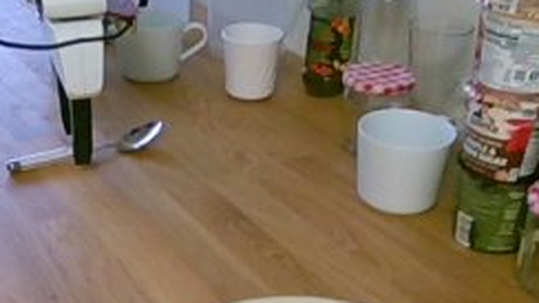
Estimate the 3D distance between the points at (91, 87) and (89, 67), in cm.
2.0
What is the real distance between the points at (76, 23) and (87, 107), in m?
0.100
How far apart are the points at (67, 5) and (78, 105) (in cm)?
11.5
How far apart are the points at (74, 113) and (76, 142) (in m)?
0.037
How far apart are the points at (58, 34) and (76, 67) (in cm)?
3.6
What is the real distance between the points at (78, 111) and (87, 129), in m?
0.025
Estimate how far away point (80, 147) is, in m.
0.946
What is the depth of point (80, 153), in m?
0.951
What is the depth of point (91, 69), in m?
0.854
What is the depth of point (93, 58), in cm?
85.0
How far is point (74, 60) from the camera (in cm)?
84.6
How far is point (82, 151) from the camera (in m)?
0.950
